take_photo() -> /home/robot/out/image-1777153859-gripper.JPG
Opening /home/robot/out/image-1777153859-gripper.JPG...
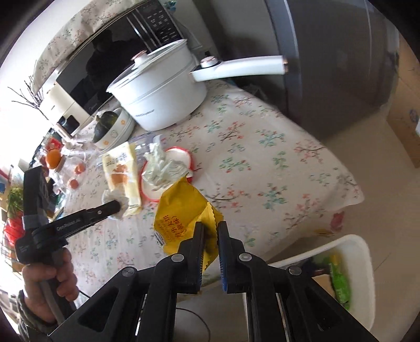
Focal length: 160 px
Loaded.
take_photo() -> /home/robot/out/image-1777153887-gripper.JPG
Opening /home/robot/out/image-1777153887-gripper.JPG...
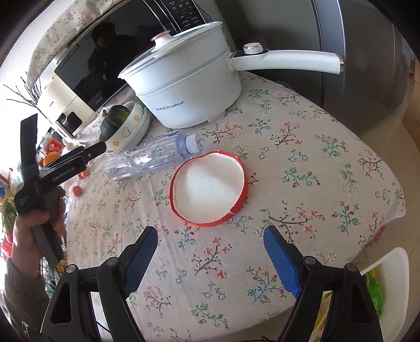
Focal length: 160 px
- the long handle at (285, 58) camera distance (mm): 185
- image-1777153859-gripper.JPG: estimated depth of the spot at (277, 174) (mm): 226
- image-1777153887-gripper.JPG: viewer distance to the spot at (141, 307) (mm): 190
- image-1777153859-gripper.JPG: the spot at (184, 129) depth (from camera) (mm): 361
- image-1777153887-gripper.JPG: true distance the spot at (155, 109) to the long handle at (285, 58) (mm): 260
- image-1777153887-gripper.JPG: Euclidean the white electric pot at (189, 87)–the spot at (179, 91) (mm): 18
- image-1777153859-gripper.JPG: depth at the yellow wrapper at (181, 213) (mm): 159
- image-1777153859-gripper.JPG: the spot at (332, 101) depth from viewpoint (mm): 350
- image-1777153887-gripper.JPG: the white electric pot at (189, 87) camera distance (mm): 229
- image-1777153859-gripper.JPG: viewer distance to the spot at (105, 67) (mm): 354
